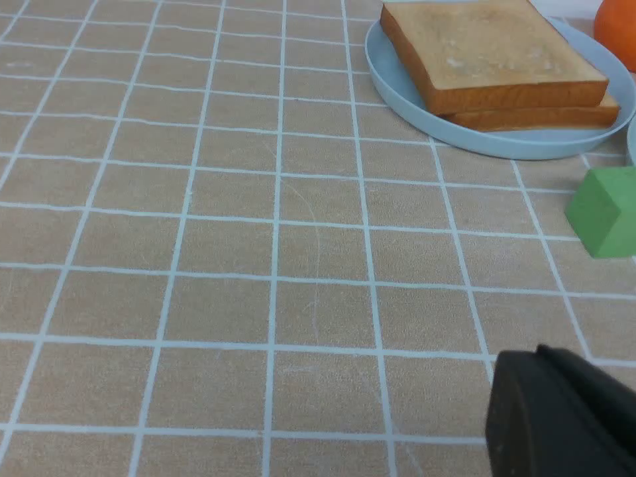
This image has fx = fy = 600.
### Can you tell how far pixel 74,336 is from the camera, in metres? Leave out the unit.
0.26

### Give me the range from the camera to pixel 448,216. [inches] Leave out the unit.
13

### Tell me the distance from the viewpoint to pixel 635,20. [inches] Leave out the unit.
18

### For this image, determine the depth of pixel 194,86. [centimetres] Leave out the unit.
40

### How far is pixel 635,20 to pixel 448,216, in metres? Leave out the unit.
0.25

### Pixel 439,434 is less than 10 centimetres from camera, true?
No

